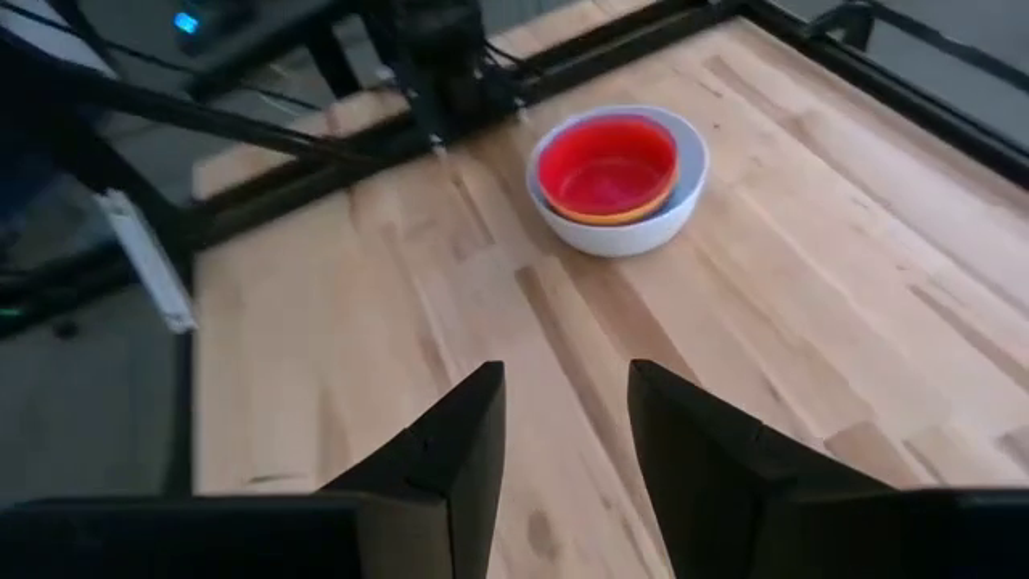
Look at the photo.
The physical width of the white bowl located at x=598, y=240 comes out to 0.151 m.
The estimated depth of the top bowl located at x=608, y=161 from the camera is 0.491 m.
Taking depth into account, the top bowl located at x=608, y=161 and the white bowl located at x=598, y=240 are 0.091 m apart.
